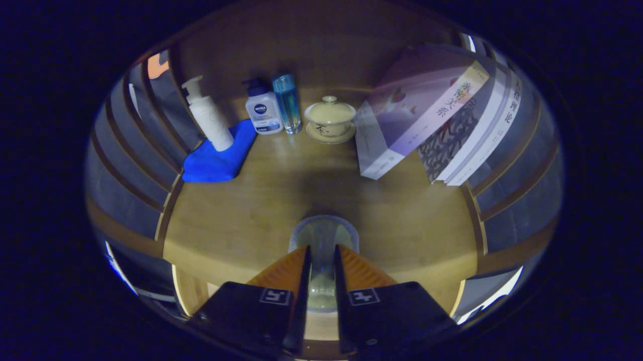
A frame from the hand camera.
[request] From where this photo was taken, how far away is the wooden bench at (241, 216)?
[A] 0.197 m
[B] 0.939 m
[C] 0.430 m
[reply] A
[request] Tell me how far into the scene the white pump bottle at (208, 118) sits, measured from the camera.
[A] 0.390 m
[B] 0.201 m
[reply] B
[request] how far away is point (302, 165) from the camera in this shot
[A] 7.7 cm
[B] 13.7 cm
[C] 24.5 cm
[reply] C
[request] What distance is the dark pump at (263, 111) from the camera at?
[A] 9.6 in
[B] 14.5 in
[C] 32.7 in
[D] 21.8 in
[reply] A
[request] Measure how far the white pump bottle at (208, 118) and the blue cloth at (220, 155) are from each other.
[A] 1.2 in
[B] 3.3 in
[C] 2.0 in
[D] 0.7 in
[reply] B
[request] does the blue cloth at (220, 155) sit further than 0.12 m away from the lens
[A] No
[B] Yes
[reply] B
